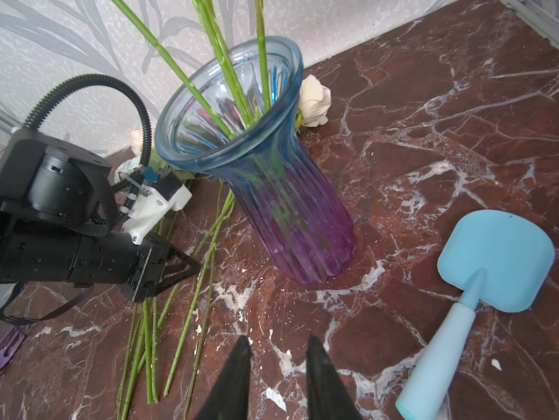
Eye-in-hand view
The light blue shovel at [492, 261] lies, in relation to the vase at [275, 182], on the right side of it in the image.
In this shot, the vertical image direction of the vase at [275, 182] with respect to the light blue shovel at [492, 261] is up.
